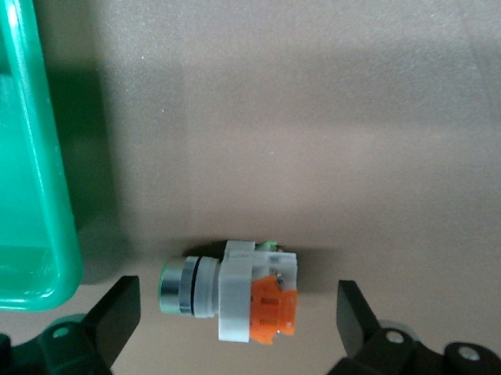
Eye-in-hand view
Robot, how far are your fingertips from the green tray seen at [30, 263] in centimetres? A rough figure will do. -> 10 cm.
